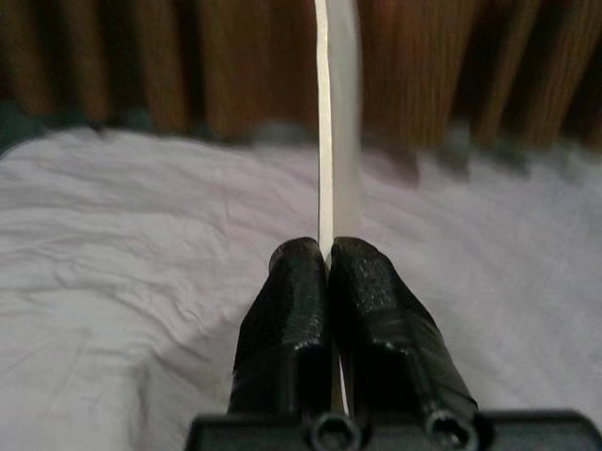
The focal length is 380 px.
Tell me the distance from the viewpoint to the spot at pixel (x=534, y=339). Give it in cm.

I'd say 46 cm.

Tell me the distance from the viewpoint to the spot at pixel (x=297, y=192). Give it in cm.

I'd say 72 cm.

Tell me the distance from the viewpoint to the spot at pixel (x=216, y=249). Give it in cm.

I'd say 56 cm.

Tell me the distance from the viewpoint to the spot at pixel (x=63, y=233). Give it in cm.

I'd say 56 cm.

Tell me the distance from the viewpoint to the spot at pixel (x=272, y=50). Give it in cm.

I'd say 78 cm.

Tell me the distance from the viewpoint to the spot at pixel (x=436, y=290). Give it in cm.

I'd say 53 cm.

